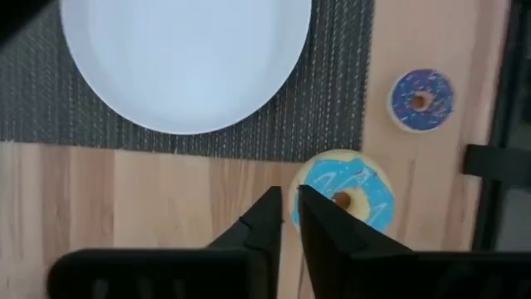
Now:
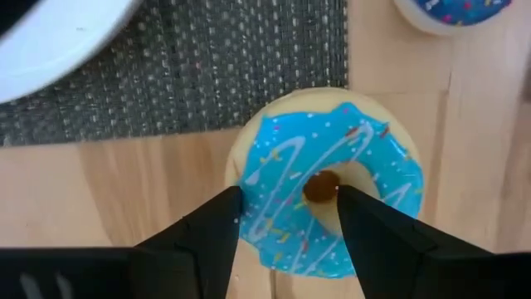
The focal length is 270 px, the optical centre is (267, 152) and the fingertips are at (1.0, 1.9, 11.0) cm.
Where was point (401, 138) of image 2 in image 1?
[383, 179]
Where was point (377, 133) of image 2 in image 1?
[370, 175]
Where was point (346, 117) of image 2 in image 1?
[356, 165]
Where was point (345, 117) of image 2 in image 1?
[356, 165]
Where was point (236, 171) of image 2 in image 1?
[299, 185]
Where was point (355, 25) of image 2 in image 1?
[368, 120]
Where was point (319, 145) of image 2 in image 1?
[342, 177]
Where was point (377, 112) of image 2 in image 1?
[373, 165]
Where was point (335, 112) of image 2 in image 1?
[351, 162]
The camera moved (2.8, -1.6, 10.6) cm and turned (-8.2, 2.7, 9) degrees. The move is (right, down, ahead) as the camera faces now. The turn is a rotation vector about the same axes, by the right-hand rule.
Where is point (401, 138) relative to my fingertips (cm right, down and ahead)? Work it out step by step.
Same point in image 1: (383, 179)
Lens distortion: small
Without the rotation = (383, 179) rotated by (8.2, -2.7, -9) degrees = (368, 123)
Shift in x = 368 - 401 = -33 px
Pixels from centre = 368 - 267 = 101 px
Depth = (focal length * move right - pixels from centre * move ahead) / shift = (270 * 2.8 - 101 * 10.6) / (-33) = (756 - 1070.6) / (-33) = -314.6 / (-33) = 9.5 cm
Right of the camera = (x - centre x) * depth / focal length = (401 - 267) * 9.5 / 270 = 4.7 cm
Down from the camera = (y - centre y) * depth / focal length = (138 - 152) * 9.5 / 270 = -0.5 cm
Offset = (right, down, depth) - fingertips = (4.7, -0.5, 9.5) - (1.0, 1.9, 11.0) = (3.7, -2.4, -1.5) cm
Between the fingers? no
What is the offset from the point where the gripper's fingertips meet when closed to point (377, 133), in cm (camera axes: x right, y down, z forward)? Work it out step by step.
Same point in image 1: (370, 175)
Lens distortion: small, but there's too little parallax to triangulate reliably
Depth: about 9.8 cm
Right of the camera = (x - centre x) * depth / focal length = (377 - 267) * 9.8 / 270 = 4.0 cm
Down from the camera = (y - centre y) * depth / focal length = (133 - 152) * 9.8 / 270 = -0.7 cm
Offset = (right, down, depth) - fingertips = (4.0, -0.7, 9.8) - (1.0, 1.9, 11.0) = (3.0, -2.6, -1.2) cm
Between the fingers? no
